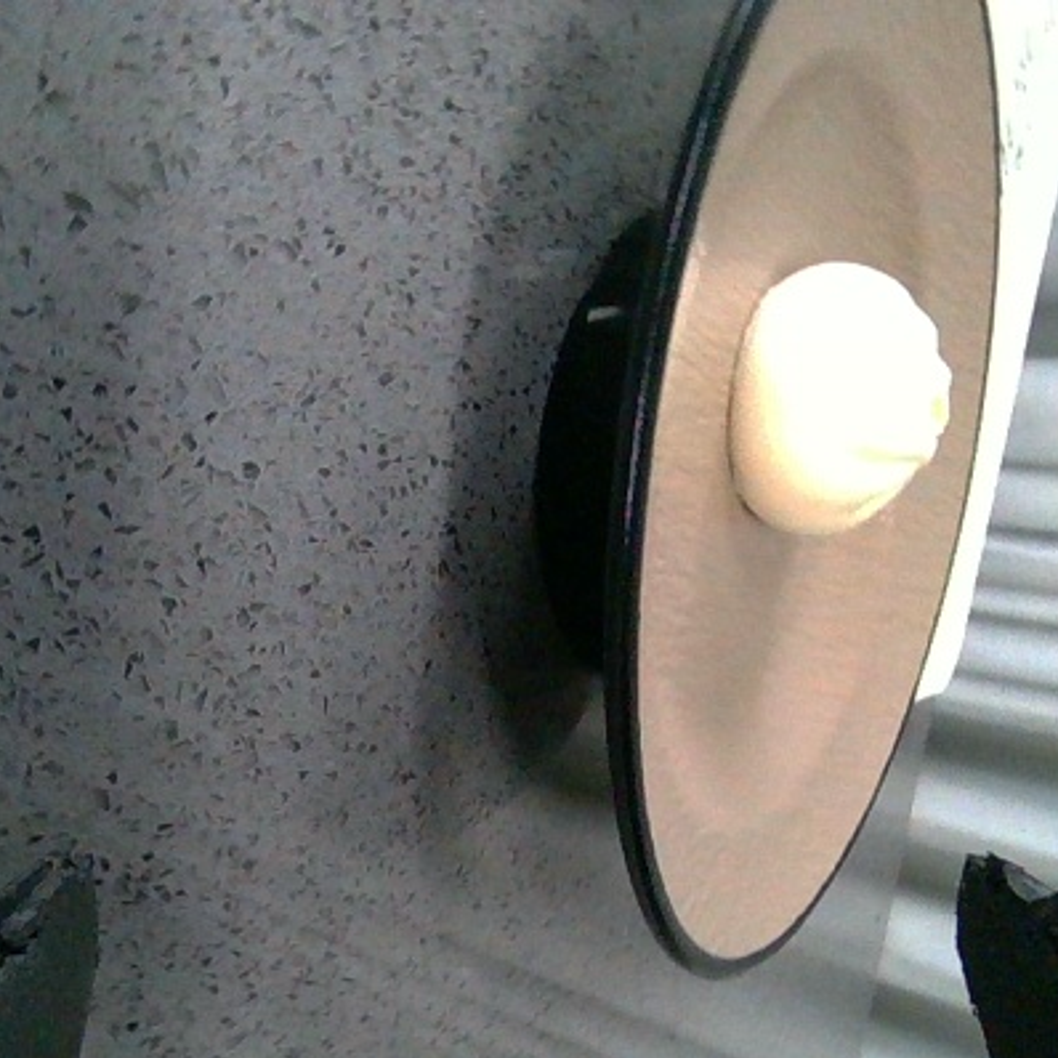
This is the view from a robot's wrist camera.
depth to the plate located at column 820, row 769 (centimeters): 28.8
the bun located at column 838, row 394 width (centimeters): 4.6
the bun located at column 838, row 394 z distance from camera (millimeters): 214
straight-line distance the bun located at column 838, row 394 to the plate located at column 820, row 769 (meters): 0.114
